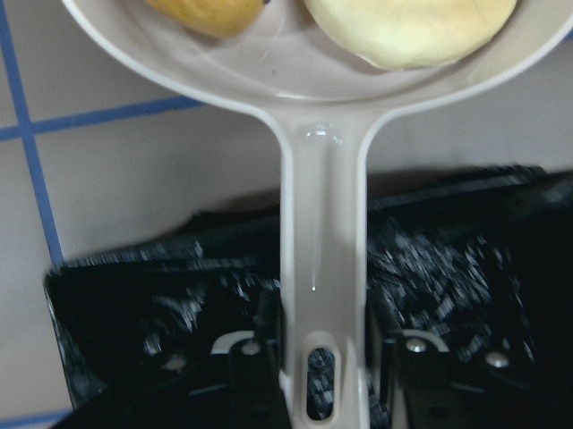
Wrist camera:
### which is nearer, the surface at <228, 322> or the surface at <549, 395>
The surface at <549, 395>.

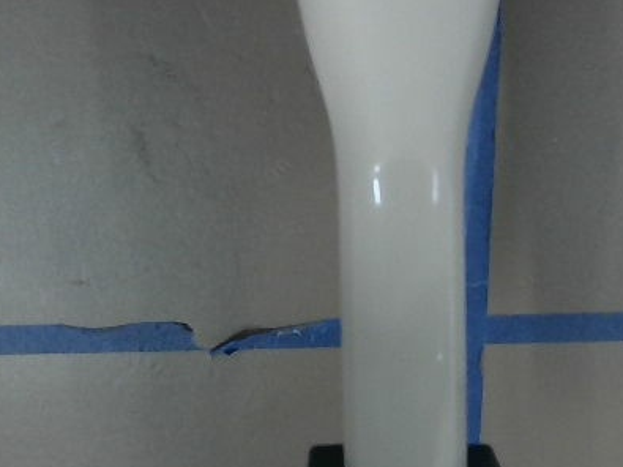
### which is nearer, the surface at <112, 392> or the surface at <363, 51>
The surface at <363, 51>.

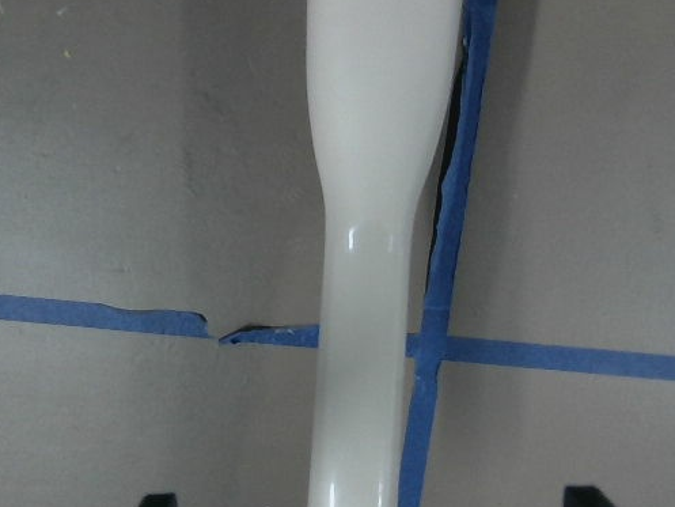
### which is nearer, the surface at <323, 50> or the surface at <630, 33>
The surface at <323, 50>.

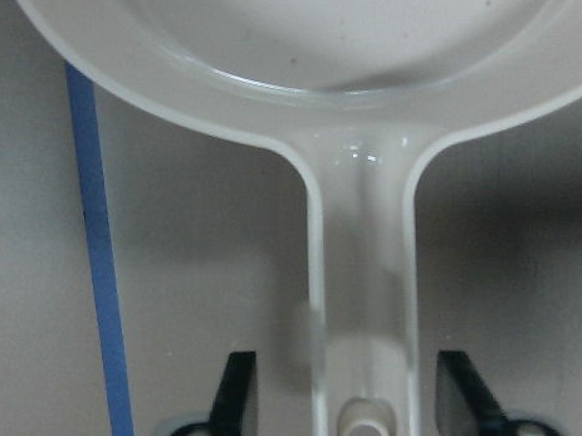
### which is nearer, the surface at <259, 353> or the surface at <448, 19>
The surface at <448, 19>.

